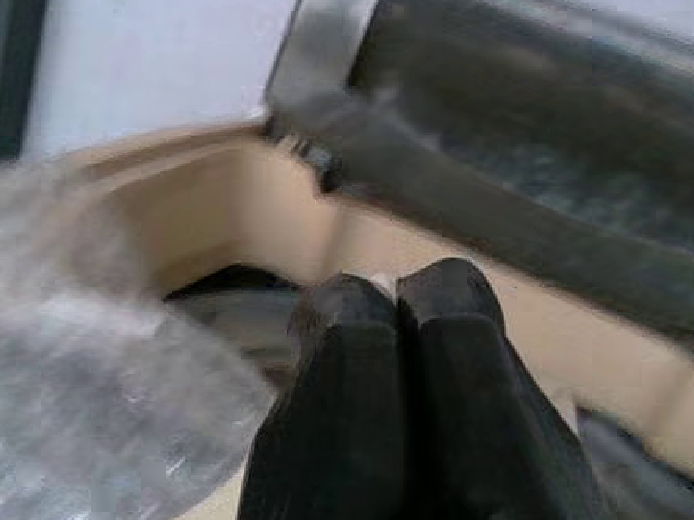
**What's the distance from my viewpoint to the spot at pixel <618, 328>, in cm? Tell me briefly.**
The spot at pixel <618, 328> sits 46cm from the camera.

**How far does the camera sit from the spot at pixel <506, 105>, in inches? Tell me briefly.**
Along the camera's viewing axis, the spot at pixel <506, 105> is 17in out.

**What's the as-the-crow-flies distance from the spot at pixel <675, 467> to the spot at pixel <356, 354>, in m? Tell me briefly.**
From the spot at pixel <675, 467> to the spot at pixel <356, 354> it is 0.48m.

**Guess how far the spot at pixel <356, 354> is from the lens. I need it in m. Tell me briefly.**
The spot at pixel <356, 354> has a depth from the camera of 0.07m.

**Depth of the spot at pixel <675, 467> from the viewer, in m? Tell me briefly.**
The depth of the spot at pixel <675, 467> is 0.46m.

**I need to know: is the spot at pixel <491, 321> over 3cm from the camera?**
Yes.

